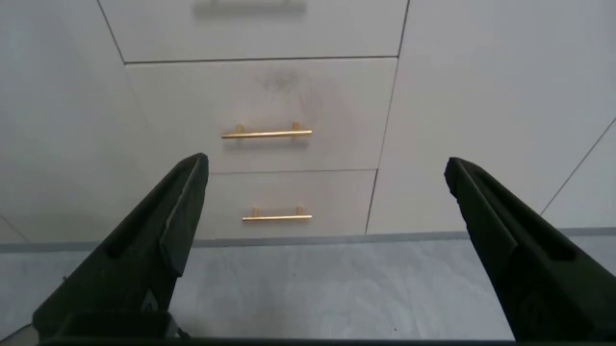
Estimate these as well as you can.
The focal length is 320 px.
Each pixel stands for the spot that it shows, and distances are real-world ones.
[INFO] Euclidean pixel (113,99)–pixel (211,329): 48.9 centimeters
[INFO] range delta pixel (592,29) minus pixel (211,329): -23.2 centimeters
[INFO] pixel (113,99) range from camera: 48.0 centimeters
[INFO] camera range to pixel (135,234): 9.9 centimeters
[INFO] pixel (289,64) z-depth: 45.1 centimeters
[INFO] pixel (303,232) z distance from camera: 74.2 centimeters
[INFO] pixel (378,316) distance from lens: 68.8 centimeters
